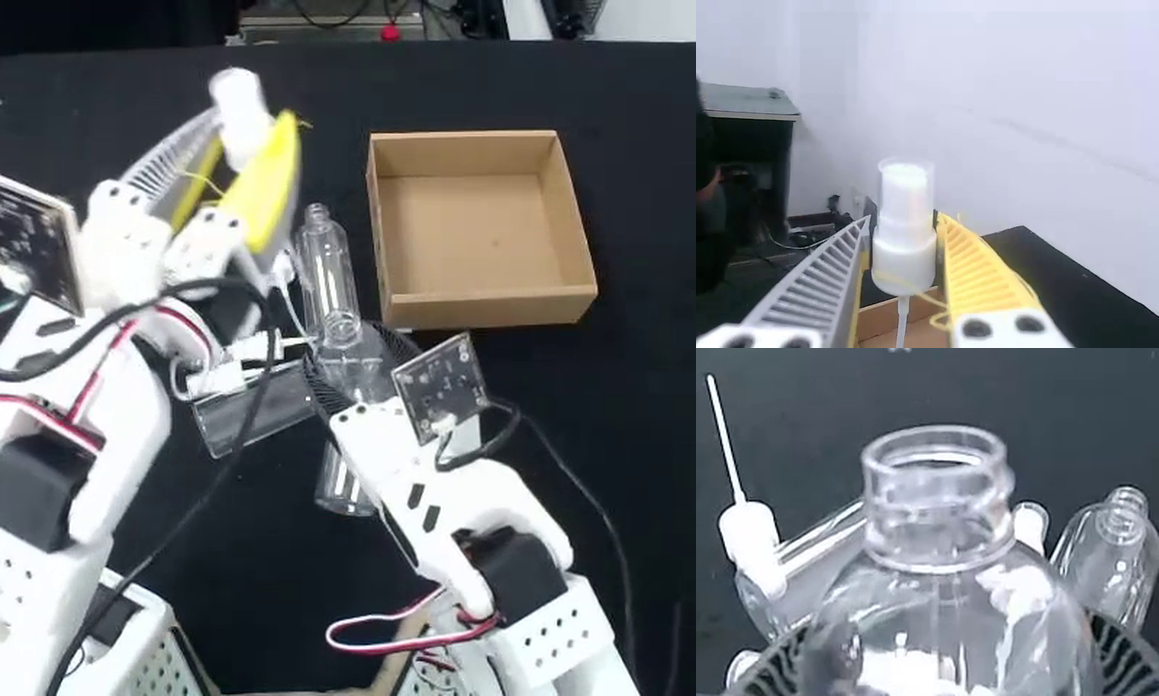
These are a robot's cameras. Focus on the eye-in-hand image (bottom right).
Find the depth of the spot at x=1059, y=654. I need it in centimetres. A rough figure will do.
Around 11 centimetres.
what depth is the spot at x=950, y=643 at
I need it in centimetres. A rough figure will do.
I'd estimate 10 centimetres.
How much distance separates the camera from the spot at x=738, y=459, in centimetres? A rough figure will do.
Around 42 centimetres.
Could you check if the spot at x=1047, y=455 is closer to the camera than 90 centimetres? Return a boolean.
True
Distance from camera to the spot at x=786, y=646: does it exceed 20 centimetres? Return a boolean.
False
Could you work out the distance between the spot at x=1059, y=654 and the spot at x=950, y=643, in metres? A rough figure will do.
~0.02 metres
